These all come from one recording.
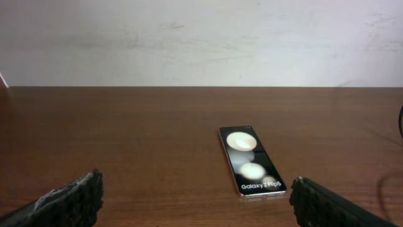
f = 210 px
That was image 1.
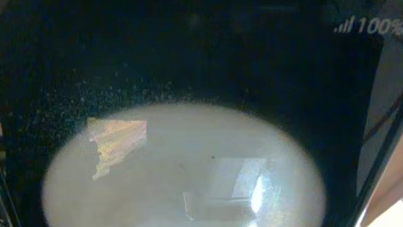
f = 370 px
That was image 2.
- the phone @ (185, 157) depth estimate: 7cm.
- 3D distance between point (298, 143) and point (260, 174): 1cm.
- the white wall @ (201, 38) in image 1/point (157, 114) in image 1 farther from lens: The white wall @ (201, 38) in image 1.
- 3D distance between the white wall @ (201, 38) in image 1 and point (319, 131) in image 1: 37cm.
